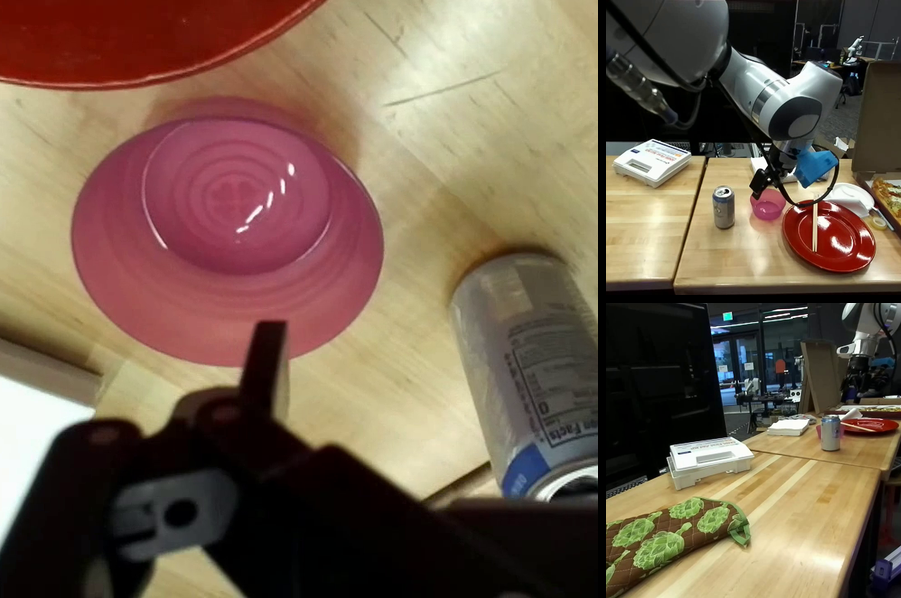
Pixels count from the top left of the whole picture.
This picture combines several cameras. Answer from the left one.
Please work out how wide the pink translucent bowl at (230, 219) is.
A. 0.115 metres
B. 0.216 metres
C. 0.761 metres
D. 0.405 metres

A

Looking at this photo, what's the depth of the pink translucent bowl at (230, 219)?
A. 0.146 metres
B. 0.209 metres
C. 0.298 metres
D. 0.427 metres

C

What's the as-the-crow-flies distance from the pink translucent bowl at (230, 219) to the opened silver-and-blue drink can at (555, 373)?
A. 0.322 metres
B. 0.154 metres

B

